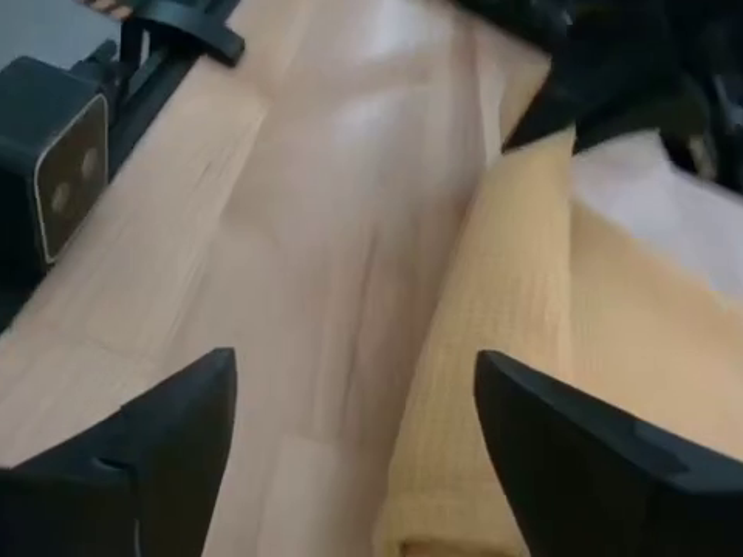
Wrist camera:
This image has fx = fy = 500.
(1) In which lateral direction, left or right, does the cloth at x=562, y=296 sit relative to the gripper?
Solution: right
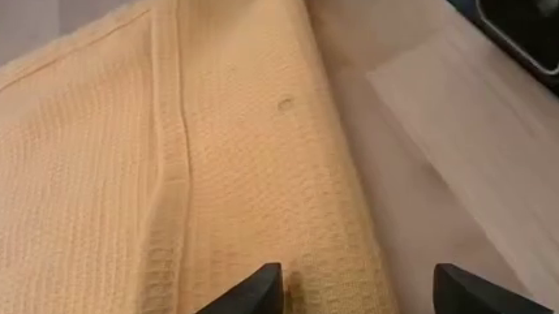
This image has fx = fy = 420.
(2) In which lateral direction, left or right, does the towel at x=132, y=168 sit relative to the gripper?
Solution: left
